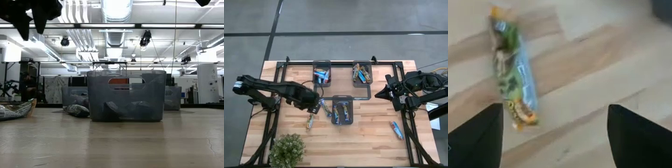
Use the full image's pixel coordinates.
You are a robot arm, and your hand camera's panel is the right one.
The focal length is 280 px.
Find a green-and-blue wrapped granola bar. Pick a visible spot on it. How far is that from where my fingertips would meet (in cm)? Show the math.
Where the fingertips would meet: at (556, 116), depth ≈ 11.0 cm
Green-and-blue wrapped granola bar: at (513, 77), depth ≈ 26.0 cm
Ahead = object depth - fingertip depth = 26.0 - 11.0 = 15.0 cm
Right of the fingertips ≈ -2.5 cm
Down from the fingertips ≈ -0.9 cm
Distance = sqrt(ahead^2 + right^2 + down^2) = sqrt(15.0^2 + (-2.5)^2 + (-0.9)^2) = 15.2 cm
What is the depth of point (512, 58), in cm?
25.4
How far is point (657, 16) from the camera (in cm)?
27.9
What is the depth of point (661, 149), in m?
0.069
